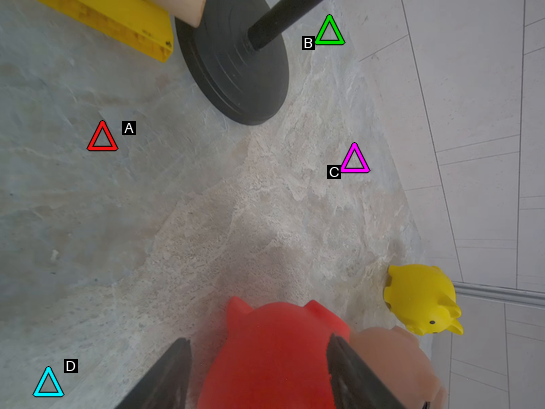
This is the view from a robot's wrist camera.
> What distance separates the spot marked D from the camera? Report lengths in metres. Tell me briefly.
Its depth is about 0.100 m.
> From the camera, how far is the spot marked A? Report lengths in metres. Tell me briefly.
About 0.124 m from the camera.
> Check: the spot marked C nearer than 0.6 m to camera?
yes
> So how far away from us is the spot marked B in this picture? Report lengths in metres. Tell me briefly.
Estimated at 0.325 m.
